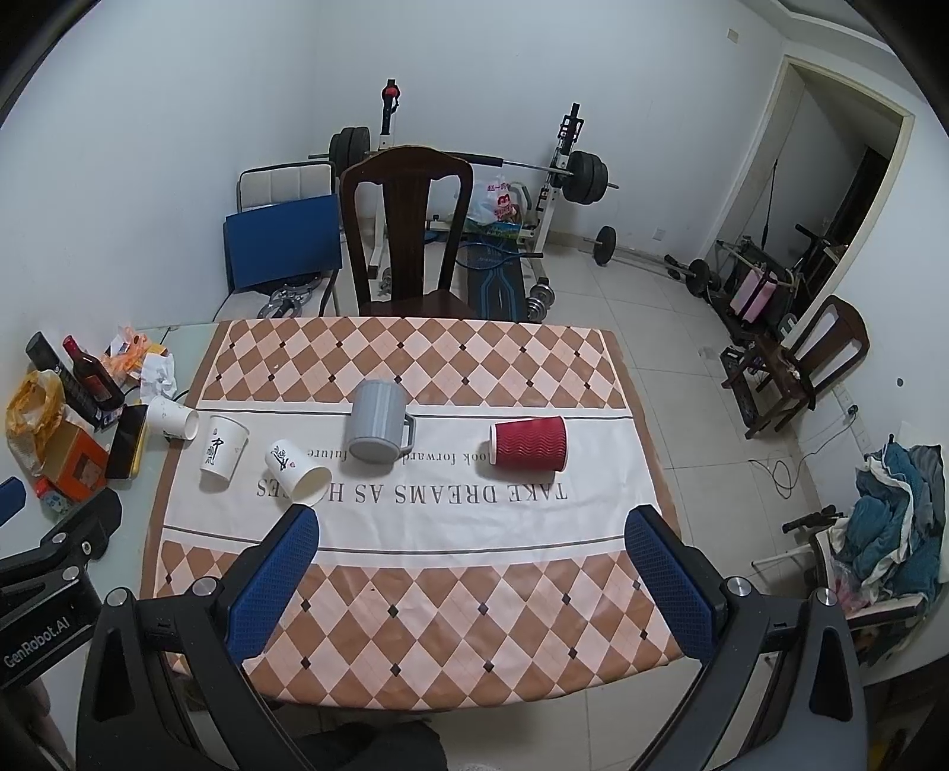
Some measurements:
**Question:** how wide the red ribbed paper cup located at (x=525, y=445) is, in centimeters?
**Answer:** I'd say 7.4cm.

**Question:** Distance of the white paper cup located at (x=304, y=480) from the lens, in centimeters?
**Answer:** I'd say 48.1cm.

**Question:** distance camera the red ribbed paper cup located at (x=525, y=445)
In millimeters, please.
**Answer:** I'd say 519mm.

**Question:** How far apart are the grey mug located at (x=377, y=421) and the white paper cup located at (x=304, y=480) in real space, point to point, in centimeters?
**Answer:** ~14.1cm

